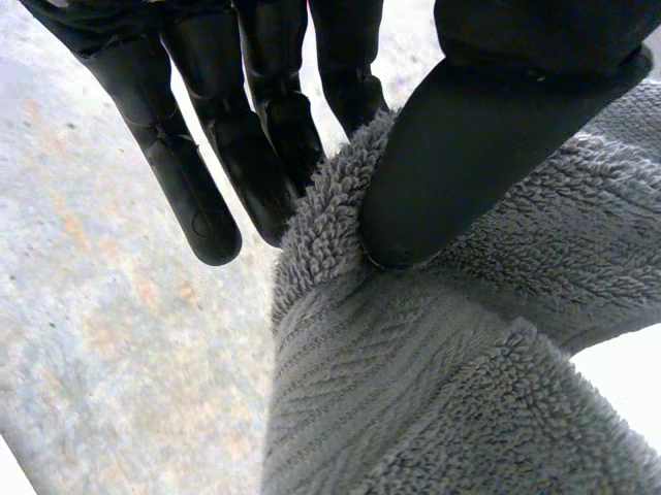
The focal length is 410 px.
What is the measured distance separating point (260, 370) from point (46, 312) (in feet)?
1.122

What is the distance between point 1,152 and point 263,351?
52.2 centimetres

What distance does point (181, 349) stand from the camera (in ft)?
2.153

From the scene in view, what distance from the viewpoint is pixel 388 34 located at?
0.812m

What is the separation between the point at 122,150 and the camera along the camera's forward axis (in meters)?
0.673

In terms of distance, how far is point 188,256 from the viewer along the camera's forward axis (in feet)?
2.222

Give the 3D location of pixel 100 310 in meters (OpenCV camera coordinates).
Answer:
(-0.365, 0.095, 0.636)

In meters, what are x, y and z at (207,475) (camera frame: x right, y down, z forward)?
(-0.198, 0.359, 0.640)

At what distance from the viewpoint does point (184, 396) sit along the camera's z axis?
25.53 inches

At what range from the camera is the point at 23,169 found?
63.6 centimetres

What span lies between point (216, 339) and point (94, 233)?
0.260m

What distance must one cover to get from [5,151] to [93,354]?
1.147 ft

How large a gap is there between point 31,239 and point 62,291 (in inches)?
3.70

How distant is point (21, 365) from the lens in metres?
0.602

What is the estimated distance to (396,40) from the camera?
2.668ft

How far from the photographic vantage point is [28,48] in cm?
66.0

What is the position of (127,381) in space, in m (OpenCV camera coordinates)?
(-0.320, 0.205, 0.632)

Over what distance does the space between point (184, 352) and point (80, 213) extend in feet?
0.915
